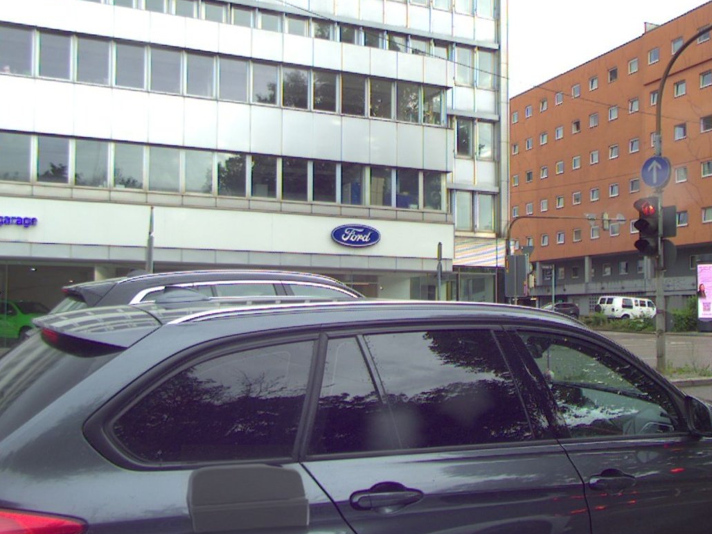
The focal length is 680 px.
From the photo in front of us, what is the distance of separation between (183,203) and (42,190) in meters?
4.68

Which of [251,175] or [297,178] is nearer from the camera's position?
[251,175]

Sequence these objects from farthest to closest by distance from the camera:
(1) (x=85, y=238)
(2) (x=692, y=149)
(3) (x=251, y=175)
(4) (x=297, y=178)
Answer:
(2) (x=692, y=149)
(4) (x=297, y=178)
(3) (x=251, y=175)
(1) (x=85, y=238)

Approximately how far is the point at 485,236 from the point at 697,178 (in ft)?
125

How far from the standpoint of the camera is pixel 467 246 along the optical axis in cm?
3343

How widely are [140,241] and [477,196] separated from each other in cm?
1862

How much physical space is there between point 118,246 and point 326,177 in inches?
494

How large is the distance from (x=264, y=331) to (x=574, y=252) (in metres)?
81.9

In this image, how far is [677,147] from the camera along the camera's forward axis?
6481 centimetres

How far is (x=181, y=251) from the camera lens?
24.6 metres

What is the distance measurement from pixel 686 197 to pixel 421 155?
44.6 metres

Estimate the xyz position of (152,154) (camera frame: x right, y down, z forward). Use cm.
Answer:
(-779, -413, 2594)

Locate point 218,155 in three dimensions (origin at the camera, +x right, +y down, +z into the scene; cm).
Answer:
(-584, -452, 2885)

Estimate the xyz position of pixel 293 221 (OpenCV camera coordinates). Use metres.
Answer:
(-2.44, -1.66, 26.30)

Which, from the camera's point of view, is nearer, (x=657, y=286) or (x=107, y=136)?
(x=107, y=136)

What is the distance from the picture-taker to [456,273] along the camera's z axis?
3804 centimetres

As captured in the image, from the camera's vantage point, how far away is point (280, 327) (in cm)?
211

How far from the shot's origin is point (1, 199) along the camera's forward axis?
73.0 feet

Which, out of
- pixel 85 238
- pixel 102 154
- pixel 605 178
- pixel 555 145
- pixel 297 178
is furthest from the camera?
pixel 555 145

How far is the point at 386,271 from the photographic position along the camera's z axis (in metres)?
31.7

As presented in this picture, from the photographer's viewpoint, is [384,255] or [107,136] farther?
[384,255]

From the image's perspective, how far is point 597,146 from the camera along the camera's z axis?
243 ft

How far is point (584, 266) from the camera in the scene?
2981 inches
